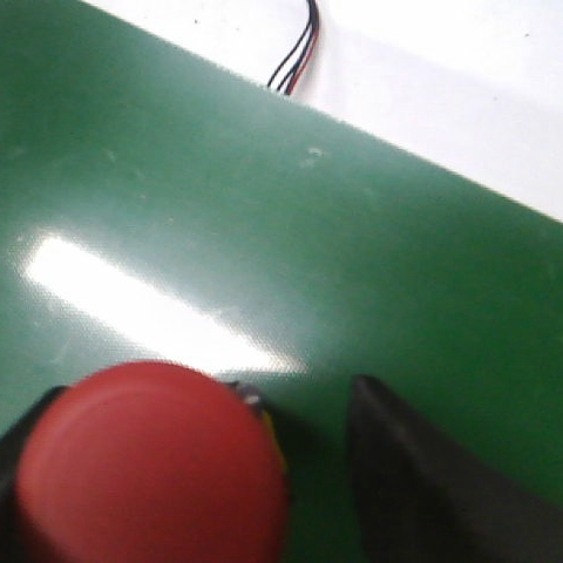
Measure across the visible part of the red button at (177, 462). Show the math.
True size: about 3.9 cm
Opposite edges: (21, 462), (279, 462)
Size in the image = 279 - 21 = 258 px
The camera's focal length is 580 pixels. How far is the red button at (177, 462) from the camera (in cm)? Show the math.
Depth = focal length * true size / size in the image = 580 * 3.9 / 258 = 8.8 cm
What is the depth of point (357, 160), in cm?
16.2
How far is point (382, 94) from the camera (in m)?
0.243
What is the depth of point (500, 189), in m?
0.229
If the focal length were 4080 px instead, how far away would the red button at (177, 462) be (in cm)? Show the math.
Depth = focal length * true size / size in the image = 4080 * 3.9 / 258 = 61.7 cm
